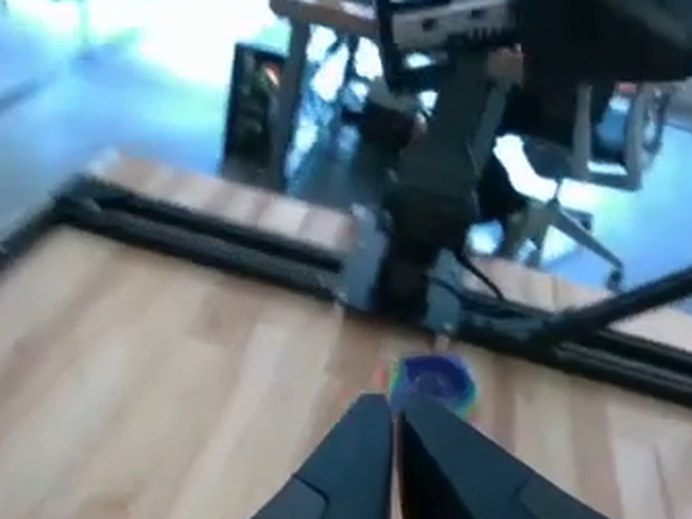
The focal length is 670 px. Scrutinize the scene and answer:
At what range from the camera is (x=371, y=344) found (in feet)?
2.17

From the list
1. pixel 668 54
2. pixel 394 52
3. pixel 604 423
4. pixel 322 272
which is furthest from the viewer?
pixel 322 272

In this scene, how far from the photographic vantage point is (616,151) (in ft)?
8.36

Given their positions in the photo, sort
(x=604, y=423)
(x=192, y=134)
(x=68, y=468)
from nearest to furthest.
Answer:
(x=68, y=468), (x=604, y=423), (x=192, y=134)

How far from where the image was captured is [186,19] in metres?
5.26

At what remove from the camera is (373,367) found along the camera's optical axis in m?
0.63

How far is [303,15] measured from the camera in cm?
209.3

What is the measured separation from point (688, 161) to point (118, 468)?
15.360 feet

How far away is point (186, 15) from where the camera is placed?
536.9cm

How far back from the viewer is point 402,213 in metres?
0.63

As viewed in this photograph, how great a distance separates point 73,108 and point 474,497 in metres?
3.68

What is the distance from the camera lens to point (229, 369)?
59.0cm

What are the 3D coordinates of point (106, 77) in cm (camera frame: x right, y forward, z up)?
(-138.4, 386.4, 104.2)

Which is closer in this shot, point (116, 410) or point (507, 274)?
point (116, 410)

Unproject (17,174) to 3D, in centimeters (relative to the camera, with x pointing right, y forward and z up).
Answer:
(-133.9, 269.7, 34.5)

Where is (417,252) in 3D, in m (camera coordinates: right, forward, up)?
(0.070, 0.672, 0.006)

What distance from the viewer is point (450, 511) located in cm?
7.3

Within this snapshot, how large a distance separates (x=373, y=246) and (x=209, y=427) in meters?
0.30

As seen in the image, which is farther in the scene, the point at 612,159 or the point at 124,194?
the point at 612,159

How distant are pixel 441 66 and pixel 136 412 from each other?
1.187 ft

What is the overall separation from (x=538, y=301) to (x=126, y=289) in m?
0.45

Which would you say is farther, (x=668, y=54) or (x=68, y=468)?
(x=68, y=468)

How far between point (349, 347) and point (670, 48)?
0.46 meters
